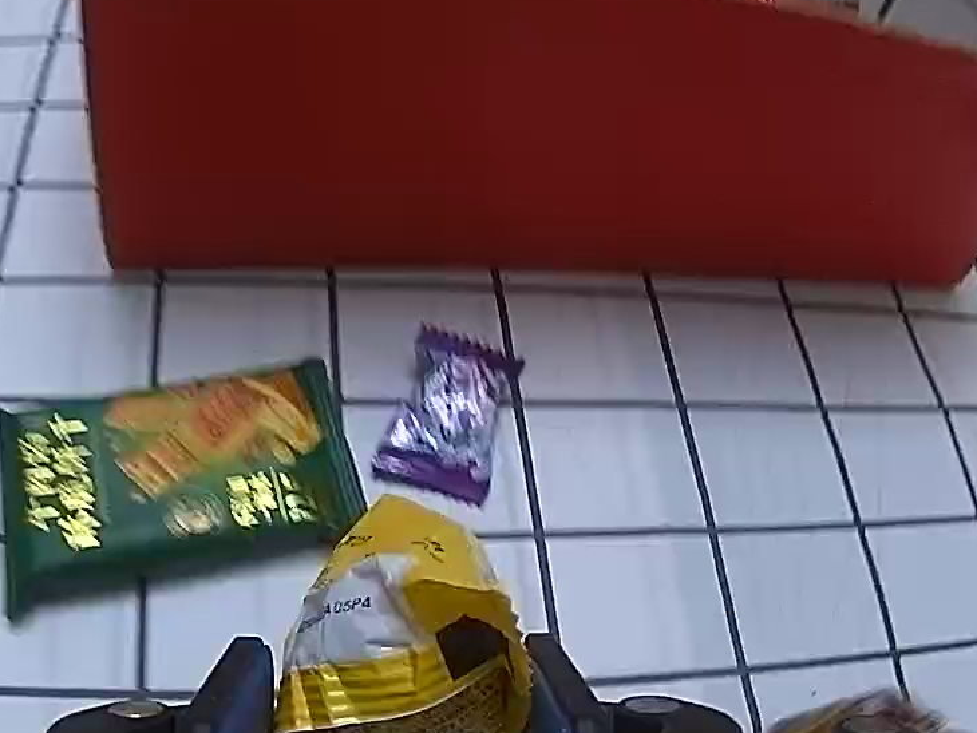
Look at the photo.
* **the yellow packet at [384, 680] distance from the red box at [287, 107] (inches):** 5.5
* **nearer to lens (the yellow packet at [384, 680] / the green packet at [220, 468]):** yellow packet
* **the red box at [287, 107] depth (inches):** 8.7
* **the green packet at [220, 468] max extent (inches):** 3.3
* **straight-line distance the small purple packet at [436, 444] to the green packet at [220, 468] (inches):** 2.1
